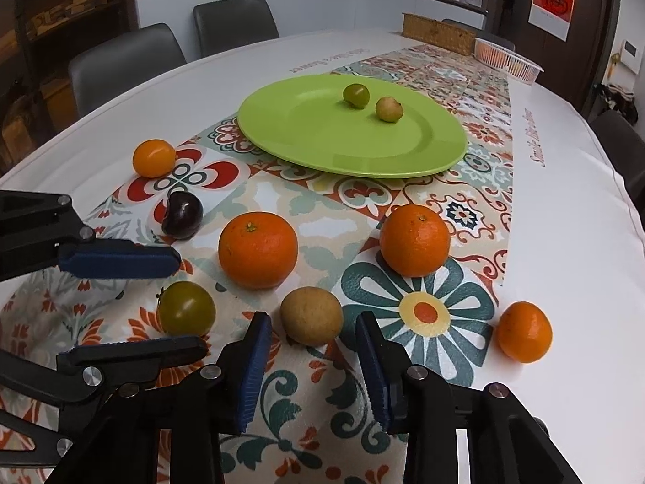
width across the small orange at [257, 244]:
1.5 inches
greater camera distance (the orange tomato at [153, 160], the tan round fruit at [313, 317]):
the orange tomato
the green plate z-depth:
10.1 inches
